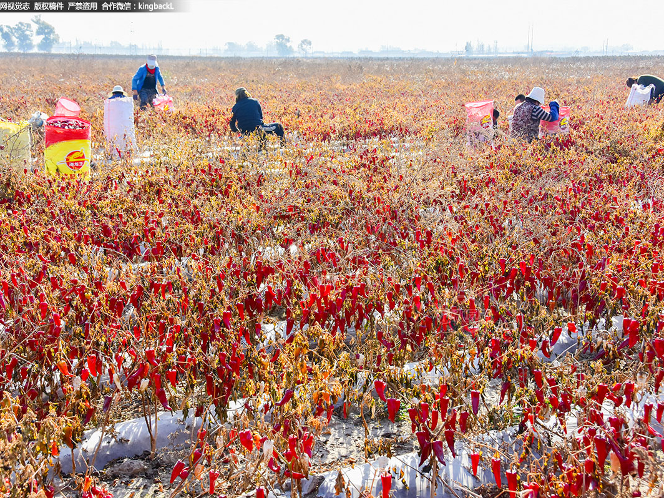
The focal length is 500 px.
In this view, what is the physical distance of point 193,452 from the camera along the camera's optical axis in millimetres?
1912

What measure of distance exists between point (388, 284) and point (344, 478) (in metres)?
1.23

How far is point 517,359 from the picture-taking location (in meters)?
2.32

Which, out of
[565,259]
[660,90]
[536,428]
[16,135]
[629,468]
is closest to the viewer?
[629,468]

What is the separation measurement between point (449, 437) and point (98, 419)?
5.15ft

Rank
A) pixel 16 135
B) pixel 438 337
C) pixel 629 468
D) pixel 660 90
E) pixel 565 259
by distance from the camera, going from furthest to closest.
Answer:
pixel 660 90 > pixel 16 135 > pixel 565 259 > pixel 438 337 > pixel 629 468

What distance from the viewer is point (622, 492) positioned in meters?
1.71

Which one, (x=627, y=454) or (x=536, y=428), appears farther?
(x=536, y=428)

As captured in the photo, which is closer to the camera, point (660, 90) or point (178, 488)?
point (178, 488)

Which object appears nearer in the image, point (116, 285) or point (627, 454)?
point (627, 454)

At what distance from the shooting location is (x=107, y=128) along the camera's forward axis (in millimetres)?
7571

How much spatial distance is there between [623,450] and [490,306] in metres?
1.31

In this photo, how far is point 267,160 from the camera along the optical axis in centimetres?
641

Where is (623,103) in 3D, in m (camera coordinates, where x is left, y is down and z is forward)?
(-7.22, -3.61, 12.41)

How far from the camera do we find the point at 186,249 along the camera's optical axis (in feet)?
11.8

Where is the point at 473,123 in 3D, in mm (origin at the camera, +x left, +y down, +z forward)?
(-2345, -2077, 8291)

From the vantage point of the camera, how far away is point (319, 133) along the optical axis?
8.93 metres

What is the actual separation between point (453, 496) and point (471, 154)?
544cm

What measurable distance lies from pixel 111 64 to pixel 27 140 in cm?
2961

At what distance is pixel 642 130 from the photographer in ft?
24.4

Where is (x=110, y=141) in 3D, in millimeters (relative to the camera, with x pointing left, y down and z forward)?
(3189, -1543, 7250)

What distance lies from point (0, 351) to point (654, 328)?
126 inches

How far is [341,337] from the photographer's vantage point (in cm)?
266
